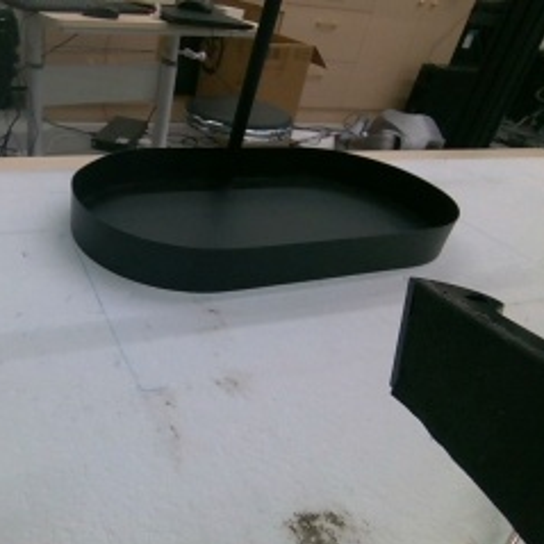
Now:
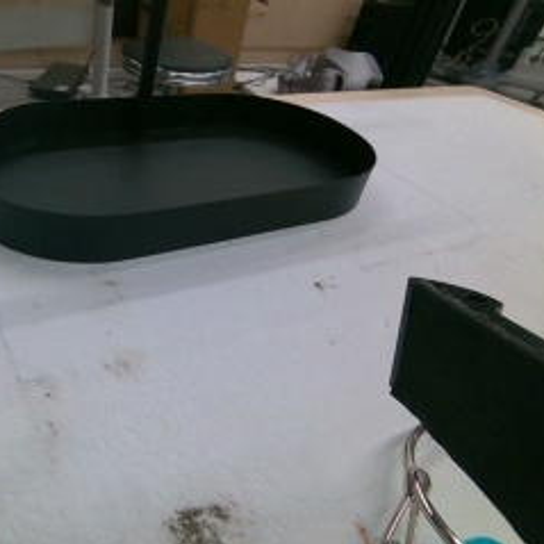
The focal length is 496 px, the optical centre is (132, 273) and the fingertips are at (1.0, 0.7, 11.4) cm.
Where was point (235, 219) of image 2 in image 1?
[326, 260]
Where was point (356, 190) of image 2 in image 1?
[439, 240]
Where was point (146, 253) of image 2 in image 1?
[243, 287]
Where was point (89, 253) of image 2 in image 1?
[191, 283]
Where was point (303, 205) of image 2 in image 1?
[388, 252]
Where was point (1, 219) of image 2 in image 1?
[112, 248]
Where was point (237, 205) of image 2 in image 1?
[330, 247]
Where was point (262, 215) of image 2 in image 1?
[351, 258]
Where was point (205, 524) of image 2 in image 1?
[323, 528]
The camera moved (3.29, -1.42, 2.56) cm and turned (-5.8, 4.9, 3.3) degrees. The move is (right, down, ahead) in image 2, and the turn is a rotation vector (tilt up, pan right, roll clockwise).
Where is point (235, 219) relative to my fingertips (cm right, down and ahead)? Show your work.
In image 1: (326, 260)
Lens distortion: small
Without the rotation = (326, 260) rotated by (5.8, -4.9, -3.3) degrees = (278, 201)
Parallax in x = 278 - 235 = 43 px
Pixels from centre = 278 - 132 = 146 px
Depth = (focal length · move right - pixels from centre · move ahead) / parallax = (496 · 3.29 - 146 · 2.56) / 43 = (1631.84 - 373.76) / 43 = 1258.08 / 43 = 29.3 cm
Right of the camera = (x - centre x) · depth / focal length = (235 - 132) · 29.3 / 496 = 6.1 cm
Down from the camera = (y - centre y) · depth / focal length = (219 - 273) · 29.3 / 496 = -3.2 cm
From the fingertips = (right, down, depth) - fingertips = (6.1, -3.2, 29.3) - (1.0, 0.7, 11.4) = (5.1, -3.9, 17.9) cm
Between the fingers? no
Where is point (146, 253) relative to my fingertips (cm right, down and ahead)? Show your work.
In image 1: (243, 287)
Lens distortion: small
Without the rotation = (243, 287) rotated by (5.8, -4.9, -3.3) degrees = (199, 232)
Parallax in x = 199 - 146 = 53 px
Pixels from centre = 199 - 132 = 67 px
Depth = (focal length · move right - pixels from centre · move ahead) / parallax = (496 · 3.29 - 67 · 2.56) / 53 = (1631.84 - 171.52) / 53 = 1460.32 / 53 = 27.6 cm
Right of the camera = (x - centre x) · depth / focal length = (146 - 132) · 27.6 / 496 = 0.8 cm
Down from the camera = (y - centre y) · depth / focal length = (253 - 273) · 27.6 / 496 = -1.1 cm
From the fingertips = (right, down, depth) - fingertips = (0.8, -1.1, 27.6) - (1.0, 0.7, 11.4) = (-0.2, -1.8, 16.2) cm
Between the fingers? no
